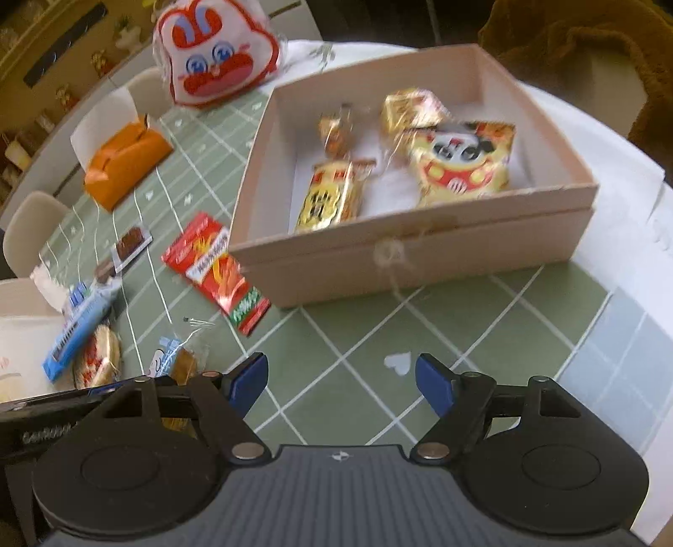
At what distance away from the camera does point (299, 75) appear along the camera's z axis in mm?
403

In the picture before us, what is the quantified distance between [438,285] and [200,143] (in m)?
0.396

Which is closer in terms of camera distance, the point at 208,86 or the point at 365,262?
the point at 365,262

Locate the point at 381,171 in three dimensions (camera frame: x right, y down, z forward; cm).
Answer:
(3.3, -9.3, 24.5)

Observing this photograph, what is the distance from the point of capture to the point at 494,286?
0.573 ft

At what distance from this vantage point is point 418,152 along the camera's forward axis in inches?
7.68

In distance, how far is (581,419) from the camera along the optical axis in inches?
2.24

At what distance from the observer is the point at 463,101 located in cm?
25.7

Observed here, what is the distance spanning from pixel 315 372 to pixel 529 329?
5.17 inches

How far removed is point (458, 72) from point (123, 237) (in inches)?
17.08

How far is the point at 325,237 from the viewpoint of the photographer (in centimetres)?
14.9

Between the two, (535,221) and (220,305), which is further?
(220,305)

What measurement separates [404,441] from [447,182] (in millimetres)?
156

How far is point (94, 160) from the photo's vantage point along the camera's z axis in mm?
366

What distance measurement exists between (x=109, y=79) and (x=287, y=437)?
136.8 centimetres

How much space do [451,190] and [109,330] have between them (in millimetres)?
328

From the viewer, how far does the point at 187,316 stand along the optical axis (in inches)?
9.59

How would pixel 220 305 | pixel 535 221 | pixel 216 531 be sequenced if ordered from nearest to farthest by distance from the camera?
pixel 216 531 < pixel 535 221 < pixel 220 305

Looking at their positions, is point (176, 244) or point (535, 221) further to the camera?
point (176, 244)

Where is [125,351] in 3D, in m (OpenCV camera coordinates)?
(-0.212, 0.066, 0.252)

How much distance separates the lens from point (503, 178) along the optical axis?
0.573ft

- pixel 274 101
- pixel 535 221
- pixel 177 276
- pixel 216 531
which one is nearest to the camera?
pixel 216 531

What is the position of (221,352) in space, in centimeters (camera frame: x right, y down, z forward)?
(-8.7, 5.0, 21.5)
